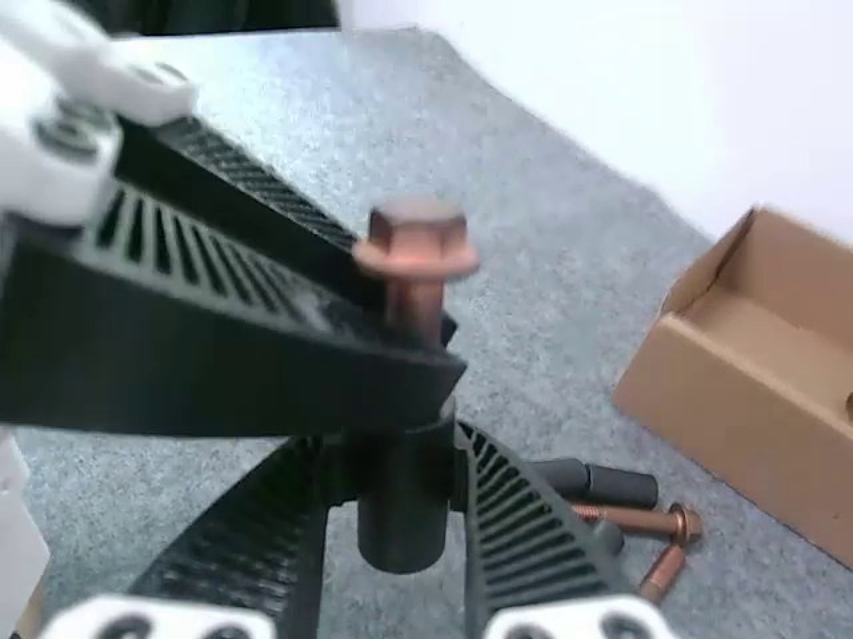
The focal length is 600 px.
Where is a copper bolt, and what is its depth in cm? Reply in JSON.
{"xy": [416, 246], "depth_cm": 10.3}
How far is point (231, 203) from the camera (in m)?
0.108
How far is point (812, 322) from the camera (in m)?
0.427
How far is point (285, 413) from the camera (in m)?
0.078
